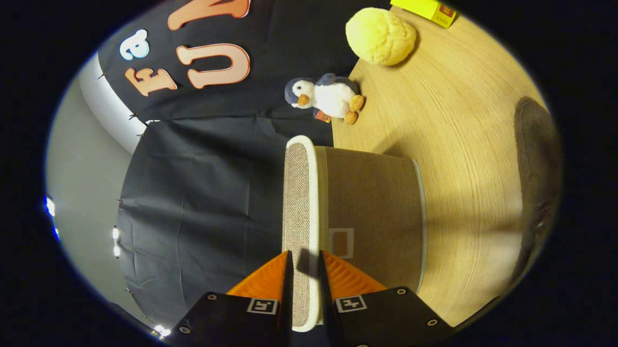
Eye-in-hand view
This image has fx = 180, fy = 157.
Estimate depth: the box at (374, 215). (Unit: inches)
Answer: roughly 7.6 in
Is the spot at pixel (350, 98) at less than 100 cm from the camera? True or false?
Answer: true
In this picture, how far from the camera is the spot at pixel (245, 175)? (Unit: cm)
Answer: roughly 91.0 cm
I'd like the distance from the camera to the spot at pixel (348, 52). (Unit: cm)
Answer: roughly 48.7 cm
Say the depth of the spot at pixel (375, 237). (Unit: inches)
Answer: roughly 7.2 in
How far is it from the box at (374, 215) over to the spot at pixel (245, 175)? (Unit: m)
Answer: roughly 0.830 m
